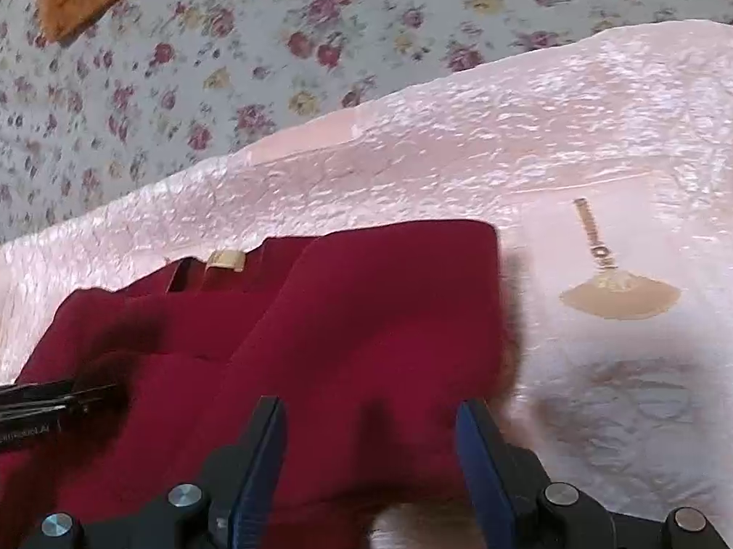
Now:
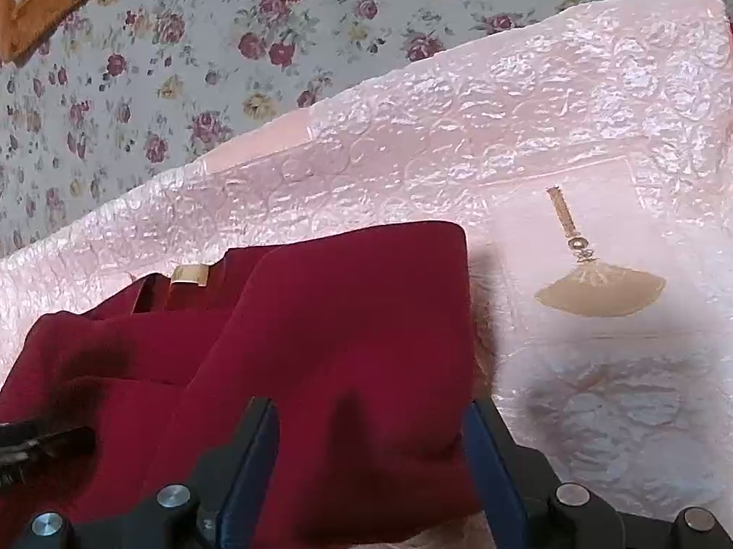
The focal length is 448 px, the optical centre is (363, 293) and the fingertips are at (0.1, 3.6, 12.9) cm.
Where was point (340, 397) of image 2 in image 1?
[370, 380]
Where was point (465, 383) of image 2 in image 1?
[491, 371]
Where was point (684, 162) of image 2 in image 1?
[702, 182]
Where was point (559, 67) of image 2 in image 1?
[591, 86]
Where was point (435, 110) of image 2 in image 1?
[474, 119]
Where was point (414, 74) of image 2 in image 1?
[457, 84]
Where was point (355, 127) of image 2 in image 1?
[398, 130]
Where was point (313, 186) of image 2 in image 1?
[353, 183]
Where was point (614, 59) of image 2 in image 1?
[643, 81]
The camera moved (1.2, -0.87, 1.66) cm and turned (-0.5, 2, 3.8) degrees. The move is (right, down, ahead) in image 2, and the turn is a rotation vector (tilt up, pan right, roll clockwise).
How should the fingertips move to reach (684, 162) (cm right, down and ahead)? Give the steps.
Same point in image 1: (702, 182)
Lens distortion: too large to triangulate
Depth by eye ≈ 20.9 cm
Right of the camera ≈ 19.2 cm
Down from the camera ≈ -7.8 cm
From the fingertips = (right, down, depth) - fingertips = (19.2, -7.8, 20.9) - (0.1, 3.6, 12.9) = (19.1, -11.4, 8.0) cm
Would closing now pinch that exact spot? no
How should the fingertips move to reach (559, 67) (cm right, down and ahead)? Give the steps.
Same point in image 1: (591, 86)
Lens distortion: too large to triangulate
Depth by eye ≈ 23.5 cm
Right of the camera ≈ 12.3 cm
Down from the camera ≈ -14.1 cm
From the fingertips = (right, down, depth) - fingertips = (12.3, -14.1, 23.5) - (0.1, 3.6, 12.9) = (12.2, -17.7, 10.6) cm
Would closing now pinch that exact spot? no
